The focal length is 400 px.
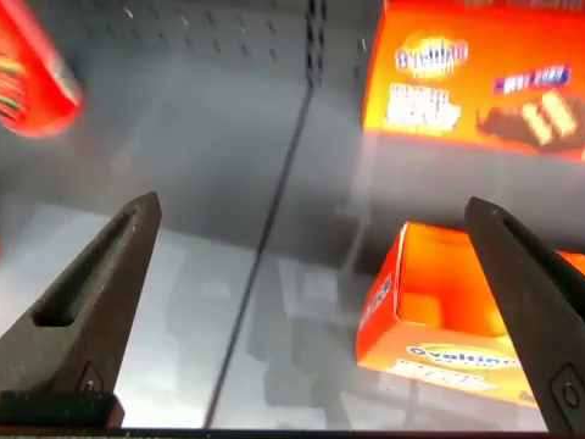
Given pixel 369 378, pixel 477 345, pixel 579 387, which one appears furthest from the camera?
pixel 369 378

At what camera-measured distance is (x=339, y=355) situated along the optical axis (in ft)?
0.793

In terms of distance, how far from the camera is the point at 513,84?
10.60 inches

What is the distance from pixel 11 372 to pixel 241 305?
0.195 metres

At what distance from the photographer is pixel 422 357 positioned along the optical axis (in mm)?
186

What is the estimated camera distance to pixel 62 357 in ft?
0.224

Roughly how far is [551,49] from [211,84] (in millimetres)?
260

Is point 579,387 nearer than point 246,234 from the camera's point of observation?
Yes

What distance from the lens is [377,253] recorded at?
0.276 meters

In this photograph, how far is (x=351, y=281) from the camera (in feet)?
0.872

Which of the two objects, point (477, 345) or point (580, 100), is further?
point (580, 100)

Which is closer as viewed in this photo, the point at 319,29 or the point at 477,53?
the point at 477,53

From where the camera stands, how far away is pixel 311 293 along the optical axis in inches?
10.31

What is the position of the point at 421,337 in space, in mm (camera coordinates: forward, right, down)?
(156, 50, 46)

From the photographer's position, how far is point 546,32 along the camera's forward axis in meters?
0.234

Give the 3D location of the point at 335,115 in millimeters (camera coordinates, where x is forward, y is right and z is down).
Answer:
(343, 37, -88)

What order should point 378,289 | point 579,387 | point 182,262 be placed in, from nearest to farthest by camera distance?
point 579,387 < point 378,289 < point 182,262

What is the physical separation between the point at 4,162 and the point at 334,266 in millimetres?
273

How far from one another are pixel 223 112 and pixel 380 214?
0.528 feet

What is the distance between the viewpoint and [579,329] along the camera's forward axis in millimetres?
76

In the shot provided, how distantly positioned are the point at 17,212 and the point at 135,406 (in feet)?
0.565

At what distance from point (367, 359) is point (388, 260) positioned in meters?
0.066

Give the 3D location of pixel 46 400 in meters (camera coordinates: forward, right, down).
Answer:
(0.060, -0.037, 0.027)
